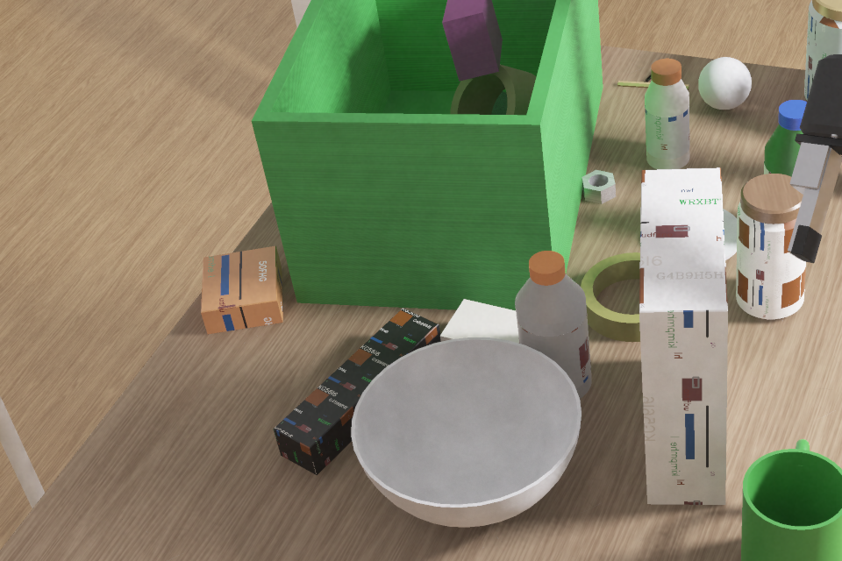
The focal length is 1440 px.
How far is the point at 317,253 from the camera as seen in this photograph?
4.512ft

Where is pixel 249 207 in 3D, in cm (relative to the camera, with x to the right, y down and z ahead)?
(-34.5, -14.7, 289.2)

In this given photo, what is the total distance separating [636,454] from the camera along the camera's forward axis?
122.1 centimetres

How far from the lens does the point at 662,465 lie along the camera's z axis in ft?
3.755

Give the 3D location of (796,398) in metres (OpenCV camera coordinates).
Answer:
(0.325, 0.102, 1.245)

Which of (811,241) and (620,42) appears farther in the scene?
(620,42)

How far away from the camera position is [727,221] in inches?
56.20

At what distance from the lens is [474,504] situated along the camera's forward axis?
110.6 cm

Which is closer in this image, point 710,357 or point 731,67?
point 710,357

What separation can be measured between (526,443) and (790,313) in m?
0.281

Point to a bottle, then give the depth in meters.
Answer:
[667,117], 1.462 meters

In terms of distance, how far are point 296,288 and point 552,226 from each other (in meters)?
0.270

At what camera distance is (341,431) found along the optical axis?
4.123 ft

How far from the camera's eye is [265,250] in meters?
1.447

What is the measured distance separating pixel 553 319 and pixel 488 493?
155 millimetres

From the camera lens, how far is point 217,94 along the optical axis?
3.225 meters

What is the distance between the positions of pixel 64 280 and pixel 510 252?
5.443ft

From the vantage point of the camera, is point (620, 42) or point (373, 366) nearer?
point (373, 366)
